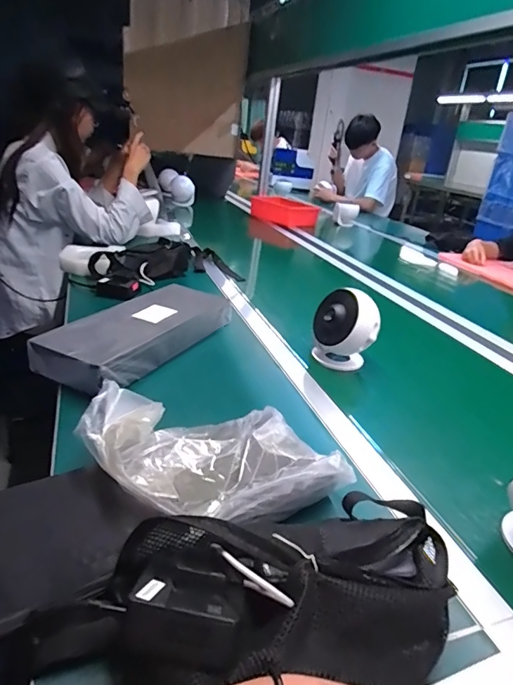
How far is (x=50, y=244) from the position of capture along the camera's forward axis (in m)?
1.358

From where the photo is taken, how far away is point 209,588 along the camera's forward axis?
1.077ft

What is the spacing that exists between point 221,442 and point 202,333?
35.0 cm

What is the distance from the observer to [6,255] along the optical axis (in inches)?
51.79

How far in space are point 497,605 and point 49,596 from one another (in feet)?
1.243

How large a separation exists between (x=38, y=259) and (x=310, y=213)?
46.40 inches

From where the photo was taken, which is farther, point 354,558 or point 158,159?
point 158,159

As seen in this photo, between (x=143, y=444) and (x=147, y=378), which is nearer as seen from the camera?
(x=143, y=444)

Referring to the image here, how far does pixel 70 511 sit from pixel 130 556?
0.087 m

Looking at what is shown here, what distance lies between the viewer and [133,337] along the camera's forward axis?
0.695 meters

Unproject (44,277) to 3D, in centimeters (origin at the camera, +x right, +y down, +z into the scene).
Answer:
(-66.6, -20.4, 140.3)

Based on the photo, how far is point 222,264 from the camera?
1276mm

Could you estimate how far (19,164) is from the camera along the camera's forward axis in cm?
120.9

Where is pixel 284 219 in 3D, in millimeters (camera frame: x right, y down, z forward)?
(130, -558, 2033)

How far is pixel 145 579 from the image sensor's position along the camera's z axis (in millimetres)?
324

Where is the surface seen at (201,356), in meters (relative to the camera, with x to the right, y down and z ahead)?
(-0.102, 0.027, 0.828)

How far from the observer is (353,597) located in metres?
0.327

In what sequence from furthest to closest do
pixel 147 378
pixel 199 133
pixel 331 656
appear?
pixel 199 133 → pixel 147 378 → pixel 331 656

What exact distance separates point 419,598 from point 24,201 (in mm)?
1317

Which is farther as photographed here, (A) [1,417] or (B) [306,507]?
(A) [1,417]

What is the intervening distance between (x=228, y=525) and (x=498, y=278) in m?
1.484

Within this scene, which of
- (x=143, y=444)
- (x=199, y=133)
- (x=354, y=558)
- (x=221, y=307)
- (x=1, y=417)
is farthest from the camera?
(x=199, y=133)

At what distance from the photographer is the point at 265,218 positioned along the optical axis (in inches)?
81.48
